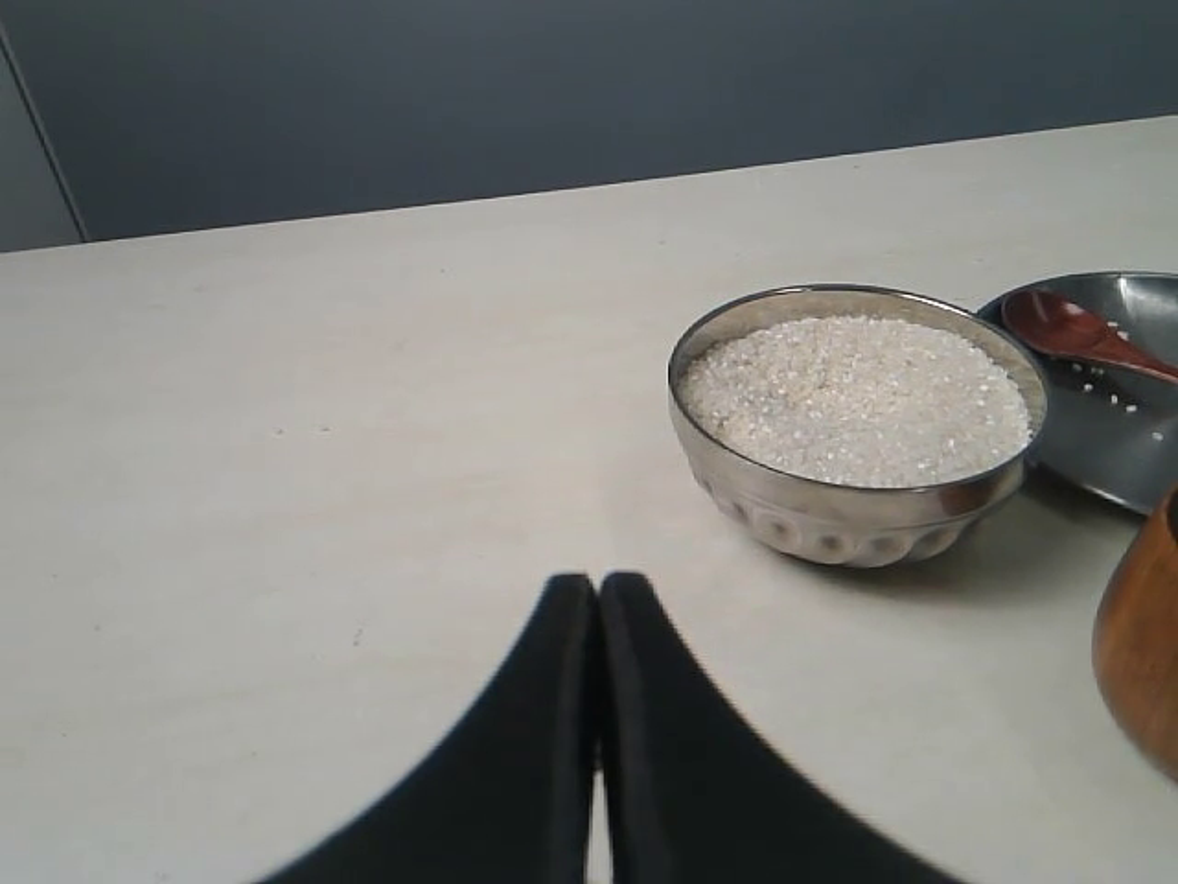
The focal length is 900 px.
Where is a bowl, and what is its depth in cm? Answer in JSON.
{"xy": [812, 520], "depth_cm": 29.3}
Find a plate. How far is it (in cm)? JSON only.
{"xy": [1110, 431], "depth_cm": 39.8}
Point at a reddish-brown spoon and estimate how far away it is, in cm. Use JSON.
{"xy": [1044, 321], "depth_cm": 45.0}
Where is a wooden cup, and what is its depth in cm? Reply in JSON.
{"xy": [1134, 636], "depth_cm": 25.8}
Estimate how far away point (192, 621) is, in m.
0.34
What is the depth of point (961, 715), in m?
0.29
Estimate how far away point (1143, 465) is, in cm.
38.0
